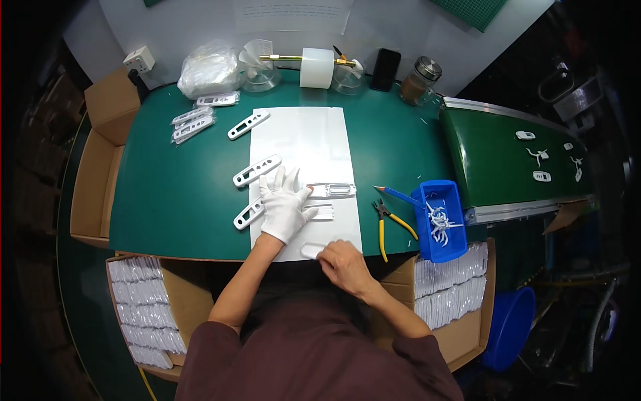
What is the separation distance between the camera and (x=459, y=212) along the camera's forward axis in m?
0.47

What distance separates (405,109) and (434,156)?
0.19 m

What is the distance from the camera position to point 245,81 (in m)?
0.51

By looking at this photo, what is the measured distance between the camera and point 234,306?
0.33m

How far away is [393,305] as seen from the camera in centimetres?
35.5

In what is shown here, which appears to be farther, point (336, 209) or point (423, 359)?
point (336, 209)

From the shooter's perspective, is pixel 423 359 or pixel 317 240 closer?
pixel 423 359

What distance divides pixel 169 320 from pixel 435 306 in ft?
2.63

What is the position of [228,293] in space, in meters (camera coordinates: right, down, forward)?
(-0.183, 0.162, 0.336)

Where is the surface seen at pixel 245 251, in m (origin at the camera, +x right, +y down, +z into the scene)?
(-0.176, 0.096, 0.428)

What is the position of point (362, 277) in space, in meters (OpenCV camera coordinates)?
(0.072, 0.130, 0.366)

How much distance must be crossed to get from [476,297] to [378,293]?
1.721 feet

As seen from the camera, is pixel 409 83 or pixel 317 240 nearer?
pixel 317 240

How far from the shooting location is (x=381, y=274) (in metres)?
0.58

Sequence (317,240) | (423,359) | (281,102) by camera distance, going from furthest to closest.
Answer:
(281,102)
(317,240)
(423,359)

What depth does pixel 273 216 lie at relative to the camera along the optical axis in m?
0.38

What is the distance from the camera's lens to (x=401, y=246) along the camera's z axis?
48.3 centimetres

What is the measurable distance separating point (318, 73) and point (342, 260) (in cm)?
44.5

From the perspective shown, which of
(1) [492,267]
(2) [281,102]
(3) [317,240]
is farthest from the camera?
(1) [492,267]

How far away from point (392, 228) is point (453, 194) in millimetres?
215

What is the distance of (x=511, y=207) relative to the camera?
40.8cm

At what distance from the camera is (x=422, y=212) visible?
46.1cm

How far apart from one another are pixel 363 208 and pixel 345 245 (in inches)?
4.73
